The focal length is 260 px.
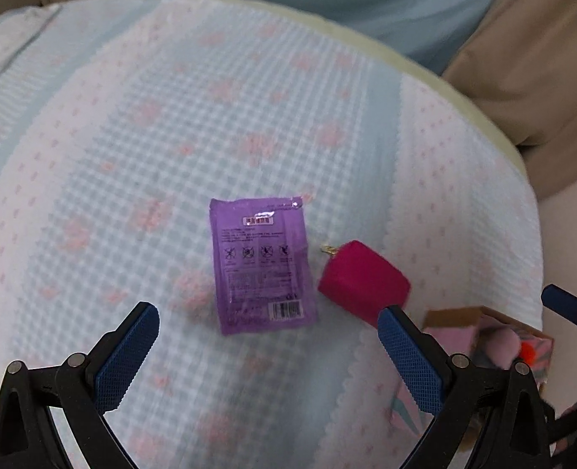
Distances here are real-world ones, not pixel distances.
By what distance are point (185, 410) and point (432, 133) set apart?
548 millimetres

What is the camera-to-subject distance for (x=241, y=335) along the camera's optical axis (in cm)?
24.3

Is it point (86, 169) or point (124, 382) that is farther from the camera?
point (86, 169)

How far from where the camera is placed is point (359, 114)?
36.1 cm

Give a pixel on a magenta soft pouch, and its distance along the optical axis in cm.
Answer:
[362,284], 25.0 cm

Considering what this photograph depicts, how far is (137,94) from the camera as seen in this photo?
11.49 inches

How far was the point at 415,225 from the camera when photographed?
328mm

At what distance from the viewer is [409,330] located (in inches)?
3.36

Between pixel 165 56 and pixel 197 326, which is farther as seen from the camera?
pixel 165 56

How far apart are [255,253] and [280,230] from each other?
38mm

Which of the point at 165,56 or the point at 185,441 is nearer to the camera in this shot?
the point at 185,441

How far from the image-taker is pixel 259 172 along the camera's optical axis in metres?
0.30

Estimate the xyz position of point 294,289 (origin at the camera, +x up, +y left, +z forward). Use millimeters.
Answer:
(-57, -6, 269)

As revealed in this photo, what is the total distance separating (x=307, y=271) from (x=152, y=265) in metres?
0.17

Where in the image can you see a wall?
(573, 248)

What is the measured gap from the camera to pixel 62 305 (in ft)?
0.65

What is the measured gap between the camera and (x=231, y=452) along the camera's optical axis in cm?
20.0

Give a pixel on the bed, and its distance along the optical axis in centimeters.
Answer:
(185, 121), 29.5 centimeters

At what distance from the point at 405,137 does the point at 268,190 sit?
252 mm

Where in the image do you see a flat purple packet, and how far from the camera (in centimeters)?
(262, 265), 26.9 centimeters

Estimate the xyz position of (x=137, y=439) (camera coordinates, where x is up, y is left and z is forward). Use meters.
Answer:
(-0.225, 0.159, 0.178)
